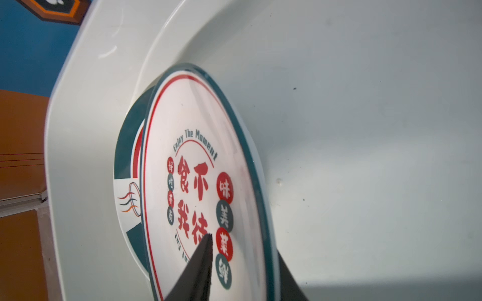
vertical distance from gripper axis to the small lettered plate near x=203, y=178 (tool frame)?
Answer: up 1.5cm
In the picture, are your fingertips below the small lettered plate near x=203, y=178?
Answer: yes
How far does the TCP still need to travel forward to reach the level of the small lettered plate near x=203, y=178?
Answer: approx. 3.5cm
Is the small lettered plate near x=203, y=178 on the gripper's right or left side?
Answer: left
